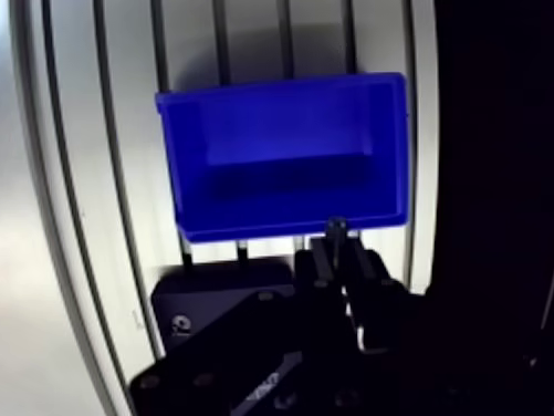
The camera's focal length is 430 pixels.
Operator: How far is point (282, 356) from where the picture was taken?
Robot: 5.3 inches.
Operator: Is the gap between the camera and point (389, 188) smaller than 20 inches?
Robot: Yes.
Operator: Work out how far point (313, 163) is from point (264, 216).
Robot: 2.8 inches.
